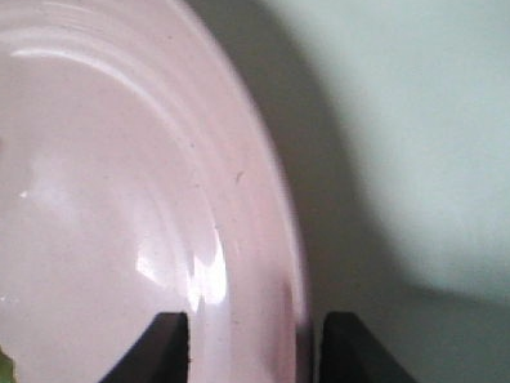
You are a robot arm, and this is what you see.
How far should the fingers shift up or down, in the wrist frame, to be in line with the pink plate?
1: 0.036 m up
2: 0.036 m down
1
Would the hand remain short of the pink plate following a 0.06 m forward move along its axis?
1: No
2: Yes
2
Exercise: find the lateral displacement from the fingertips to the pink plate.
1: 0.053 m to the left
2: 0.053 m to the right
1
